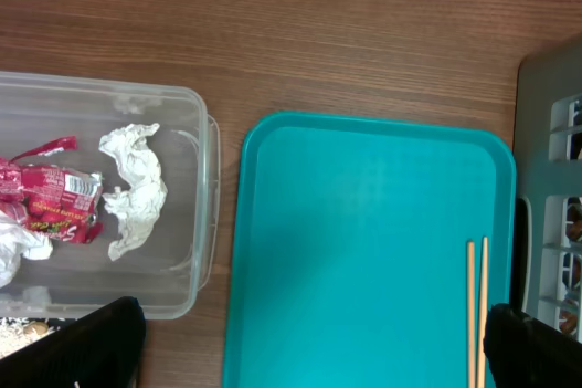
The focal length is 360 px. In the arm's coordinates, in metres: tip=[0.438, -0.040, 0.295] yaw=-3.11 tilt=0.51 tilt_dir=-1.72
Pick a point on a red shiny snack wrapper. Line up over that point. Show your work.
Red shiny snack wrapper: at (45, 195)
Going straight down, the gripper lands at: (285, 232)
Gap right in the image ~ -0.236 m
Gap up in the image ~ 0.036 m
Image right, in the arm's axes = (cos(yaw), sin(yaw)) = (cos(-3.11), sin(-3.11)) = (-1.000, -0.032)
Image up, in the arm's axes = (-sin(yaw), cos(yaw)) = (0.032, -1.000)
Move = gap right * image right + gap up * image up = -0.236 * (-1.000, -0.032) + 0.036 * (0.032, -1.000) = (0.237, -0.028) m
Goal = tip + move = (0.438, -0.040) + (0.237, -0.028) = (0.675, -0.068) m
Distance to move = sqrt(0.237**2 + (-0.028)**2) = 0.239 m
Already lined up (within 0.02 m)? 0.239 >= 0.02, so no
